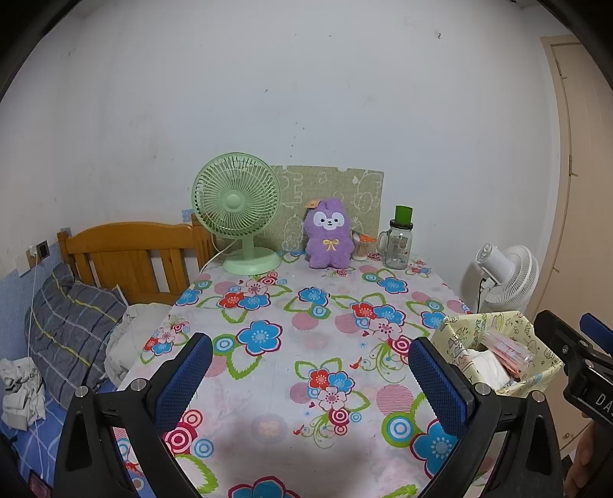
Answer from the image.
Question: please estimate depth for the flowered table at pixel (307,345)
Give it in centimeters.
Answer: 39.6cm

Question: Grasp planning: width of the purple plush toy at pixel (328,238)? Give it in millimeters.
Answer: 122mm

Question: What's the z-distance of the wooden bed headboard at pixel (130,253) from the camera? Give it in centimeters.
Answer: 74.3cm

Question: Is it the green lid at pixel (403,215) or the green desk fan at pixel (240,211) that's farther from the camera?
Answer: the green lid

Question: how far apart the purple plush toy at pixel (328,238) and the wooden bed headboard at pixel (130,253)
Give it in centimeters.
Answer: 77.0cm

